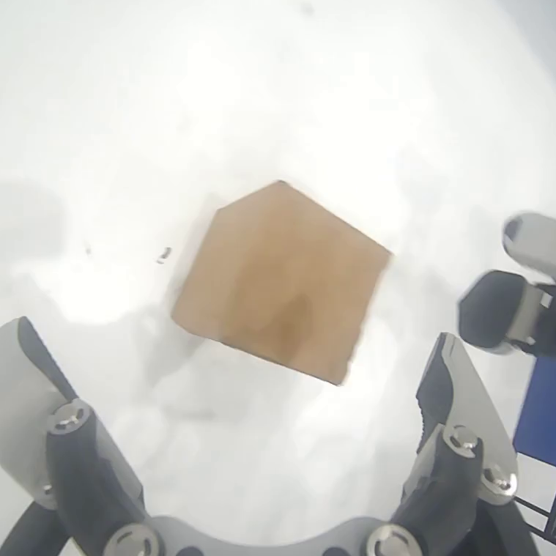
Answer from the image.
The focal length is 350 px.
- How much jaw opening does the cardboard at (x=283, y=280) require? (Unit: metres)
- about 0.106 m
